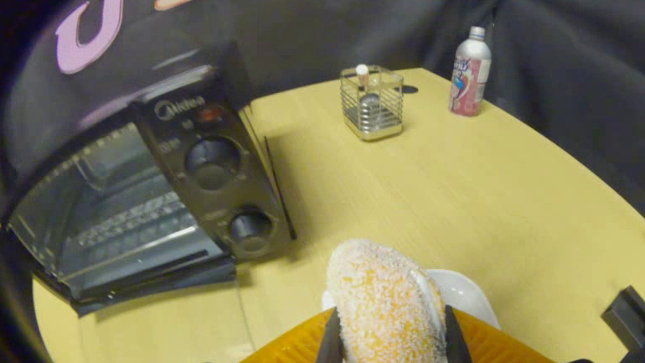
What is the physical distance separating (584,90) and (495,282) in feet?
2.396

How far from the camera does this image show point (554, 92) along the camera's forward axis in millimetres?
553

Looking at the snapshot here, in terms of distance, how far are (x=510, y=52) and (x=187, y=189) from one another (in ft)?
3.016

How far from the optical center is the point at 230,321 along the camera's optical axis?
20.5 centimetres

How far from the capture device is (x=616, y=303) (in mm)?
122

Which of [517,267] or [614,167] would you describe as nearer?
[517,267]

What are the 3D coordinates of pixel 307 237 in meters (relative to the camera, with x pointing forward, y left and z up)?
(0.272, 0.016, -0.064)

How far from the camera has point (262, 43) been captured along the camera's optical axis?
0.527m

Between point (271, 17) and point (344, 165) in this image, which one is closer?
point (344, 165)

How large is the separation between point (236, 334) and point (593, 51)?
968 mm

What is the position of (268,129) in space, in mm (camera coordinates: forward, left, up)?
(465, 97, 102)

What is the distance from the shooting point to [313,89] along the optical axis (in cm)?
61.2

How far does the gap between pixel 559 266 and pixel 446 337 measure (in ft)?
0.691

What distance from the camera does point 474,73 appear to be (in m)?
0.371

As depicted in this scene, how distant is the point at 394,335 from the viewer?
94mm

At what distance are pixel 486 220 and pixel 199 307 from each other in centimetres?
31.7

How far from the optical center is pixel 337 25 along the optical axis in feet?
1.760

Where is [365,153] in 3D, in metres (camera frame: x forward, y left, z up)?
(0.377, -0.059, 0.044)

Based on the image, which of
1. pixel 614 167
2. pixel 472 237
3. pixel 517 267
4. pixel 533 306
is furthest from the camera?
pixel 614 167

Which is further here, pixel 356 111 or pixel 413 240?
pixel 356 111

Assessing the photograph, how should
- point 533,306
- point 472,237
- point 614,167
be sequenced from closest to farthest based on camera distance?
point 533,306 < point 472,237 < point 614,167

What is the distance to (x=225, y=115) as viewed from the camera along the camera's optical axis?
155mm

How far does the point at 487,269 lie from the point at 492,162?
0.663ft
